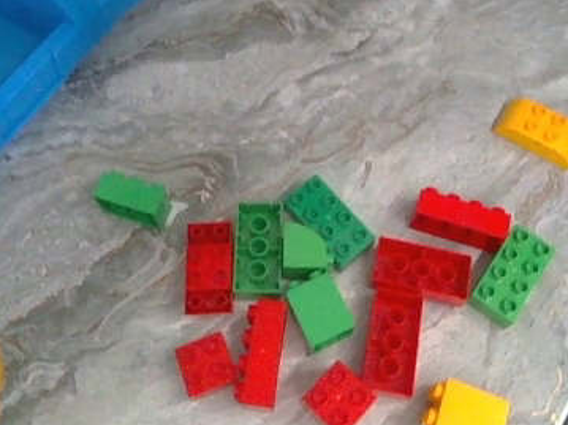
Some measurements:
Operator: Is the right half of the image free of the green lego seen at column 136, row 199?
Robot: Yes
Operator: Is the x-value of the red lego seen at column 340, row 400 larger than that of the green lego seen at column 136, row 199 in the image?
Robot: Yes
Operator: To close the horizontal gap between the green brick seen at column 508, row 282 and the gripper by moving only the gripper, should it be shifted left or right?
Robot: Right
Operator: Working rightmost-first in the camera view, which should be grasped before the other, the red lego seen at column 340, row 400 or the green brick seen at column 508, row 282?
Robot: The green brick
